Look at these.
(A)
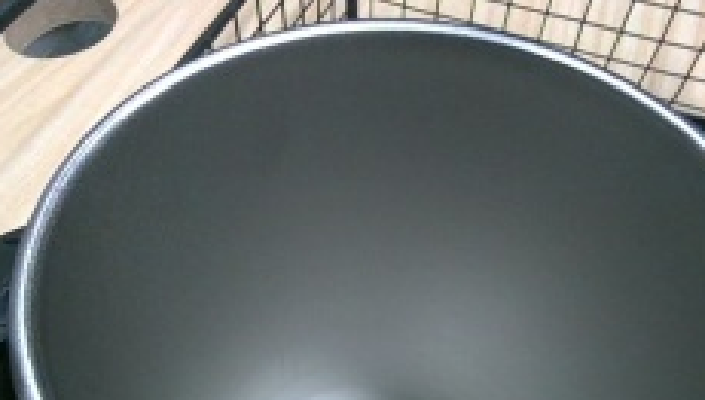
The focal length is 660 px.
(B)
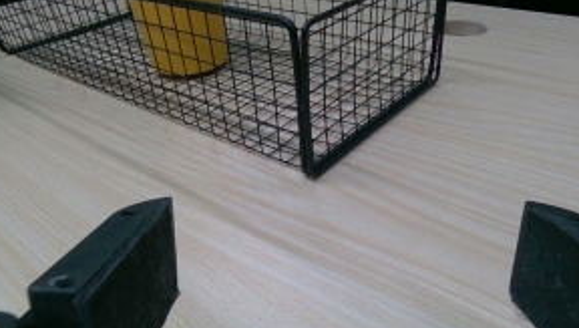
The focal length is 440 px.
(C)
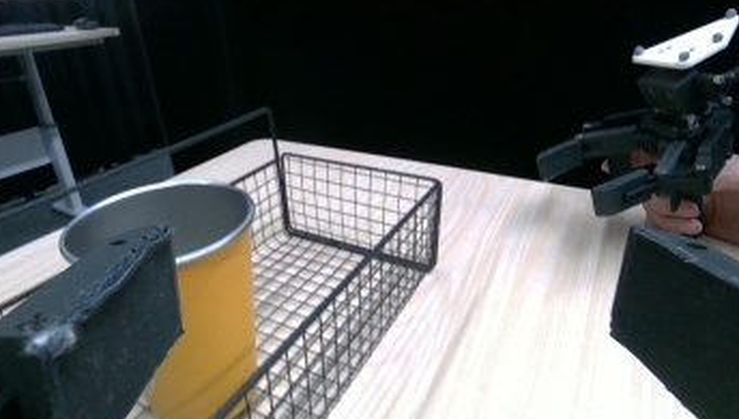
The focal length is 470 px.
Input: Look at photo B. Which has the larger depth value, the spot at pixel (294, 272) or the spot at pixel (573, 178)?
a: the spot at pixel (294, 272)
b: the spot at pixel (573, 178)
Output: b
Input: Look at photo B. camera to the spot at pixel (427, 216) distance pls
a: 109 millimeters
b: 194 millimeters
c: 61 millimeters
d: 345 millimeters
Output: b
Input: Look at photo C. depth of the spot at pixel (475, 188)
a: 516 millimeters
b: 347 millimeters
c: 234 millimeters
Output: a
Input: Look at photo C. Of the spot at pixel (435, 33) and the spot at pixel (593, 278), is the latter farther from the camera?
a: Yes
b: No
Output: b
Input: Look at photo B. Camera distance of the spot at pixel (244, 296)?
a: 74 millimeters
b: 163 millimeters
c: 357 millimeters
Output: b
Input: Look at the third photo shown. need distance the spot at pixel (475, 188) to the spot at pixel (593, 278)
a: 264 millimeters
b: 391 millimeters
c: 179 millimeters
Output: c
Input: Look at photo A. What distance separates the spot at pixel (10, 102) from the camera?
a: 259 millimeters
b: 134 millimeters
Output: a
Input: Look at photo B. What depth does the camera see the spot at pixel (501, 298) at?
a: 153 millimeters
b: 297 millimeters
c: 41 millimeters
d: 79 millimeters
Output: a
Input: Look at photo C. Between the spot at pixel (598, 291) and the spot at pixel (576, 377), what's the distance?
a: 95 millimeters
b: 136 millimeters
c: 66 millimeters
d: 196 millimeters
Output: a
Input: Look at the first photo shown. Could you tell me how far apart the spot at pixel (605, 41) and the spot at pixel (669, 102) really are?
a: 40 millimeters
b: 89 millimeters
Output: a
